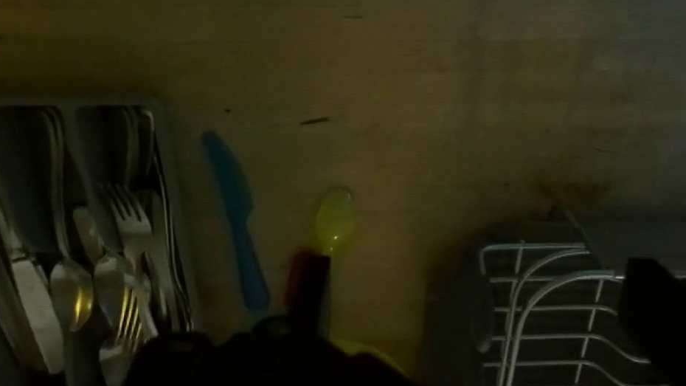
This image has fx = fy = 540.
So how much further back is the spot at <29, 372> than the spot at <681, 66>, then?
[A] 0.055 m
[B] 0.404 m
[C] 0.207 m
[D] 0.106 m
D
How much distance separates the camera from the spot at <339, 156>?
[A] 0.219 m
[B] 0.110 m
[C] 0.436 m
[D] 0.867 m
C
Estimate depth: the spot at <614, 364>.
[A] 0.268 m
[B] 0.466 m
B
Can you estimate how far the spot at <36, 29> is from the spot at <339, 156>?
[A] 0.122 m
[B] 0.440 m
[C] 0.231 m
C
What is the depth value of the spot at <316, 157>?
[A] 0.437 m
[B] 0.208 m
[C] 0.099 m
[D] 0.918 m
A
is the spot at <36, 29> closer than 0.2 m to the camera
[A] No
[B] Yes
A
